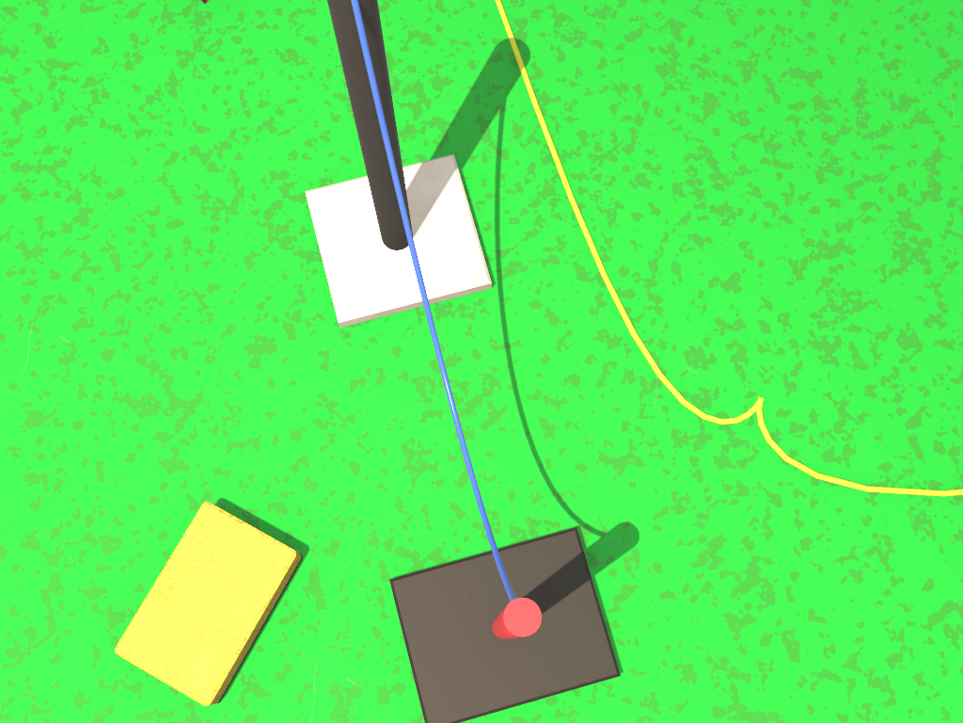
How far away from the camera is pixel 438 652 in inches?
26.82

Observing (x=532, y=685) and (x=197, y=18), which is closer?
(x=532, y=685)

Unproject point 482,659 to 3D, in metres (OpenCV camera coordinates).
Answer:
(0.001, 0.189, 0.680)

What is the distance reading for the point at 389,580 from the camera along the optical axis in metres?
0.694

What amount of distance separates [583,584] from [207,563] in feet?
0.791

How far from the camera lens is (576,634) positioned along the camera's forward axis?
26.96 inches

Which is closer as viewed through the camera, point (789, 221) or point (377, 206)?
point (377, 206)

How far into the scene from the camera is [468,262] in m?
0.748

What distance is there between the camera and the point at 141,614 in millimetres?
672

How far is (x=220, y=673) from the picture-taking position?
663 mm

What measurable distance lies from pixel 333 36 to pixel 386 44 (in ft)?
0.133

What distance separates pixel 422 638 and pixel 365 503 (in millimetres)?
98

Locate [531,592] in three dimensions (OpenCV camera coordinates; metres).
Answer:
(0.032, 0.149, 0.691)

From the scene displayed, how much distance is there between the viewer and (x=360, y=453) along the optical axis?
0.729 m

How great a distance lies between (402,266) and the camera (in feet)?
2.451

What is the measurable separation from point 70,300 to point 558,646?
16.26 inches

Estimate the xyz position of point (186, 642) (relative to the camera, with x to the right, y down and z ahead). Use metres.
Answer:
(-0.184, 0.175, 0.667)

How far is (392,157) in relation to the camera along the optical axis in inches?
20.21

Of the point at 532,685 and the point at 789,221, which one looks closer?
the point at 532,685

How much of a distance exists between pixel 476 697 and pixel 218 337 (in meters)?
0.300

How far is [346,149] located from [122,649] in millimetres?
376
